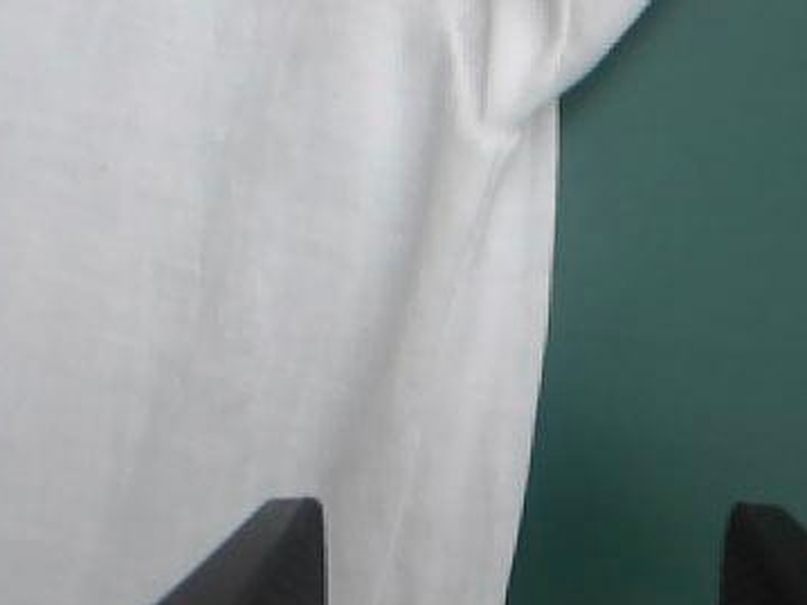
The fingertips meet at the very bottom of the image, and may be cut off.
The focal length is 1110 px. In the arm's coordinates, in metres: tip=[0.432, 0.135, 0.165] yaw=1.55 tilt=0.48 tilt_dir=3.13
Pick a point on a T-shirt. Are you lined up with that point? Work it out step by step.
T-shirt: at (176, 88)
Where the gripper would land: (516, 521)
Error right in the picture: about -0.064 m
Error up in the picture: about 0.077 m
Picture right, in the arm's axes = (cos(yaw), sin(yaw)) = (cos(1.55), sin(1.55)) = (0.021, 1.000)
Picture up, in the arm's axes = (-sin(yaw), cos(yaw)) = (-1.000, 0.021)
Move = error right * picture right + error up * picture up = -0.064 * (0.021, 1.000) + 0.077 * (-1.000, 0.021) = (-0.078, -0.062) m
Target = tip + move = (0.432, 0.135) + (-0.078, -0.062) = (0.354, 0.073) m
Distance to move = sqrt((-0.078)^2 + (-0.062)^2) = 0.100 m
Lined up (within 0.02 m)? 0.100 >= 0.02, so no
